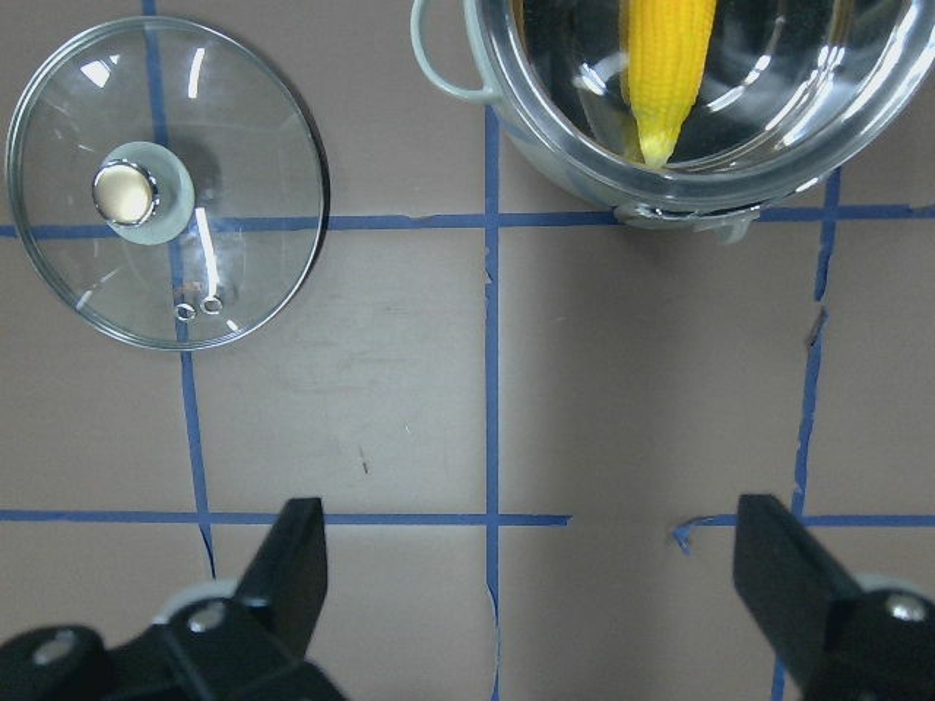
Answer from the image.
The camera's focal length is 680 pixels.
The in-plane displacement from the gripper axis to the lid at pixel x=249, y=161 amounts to 19 cm to the left and 10 cm up.
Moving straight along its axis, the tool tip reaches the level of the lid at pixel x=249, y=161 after 36 cm.
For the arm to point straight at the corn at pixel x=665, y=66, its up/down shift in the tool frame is 15 cm up.
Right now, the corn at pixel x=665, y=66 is 31 cm from the gripper tips.
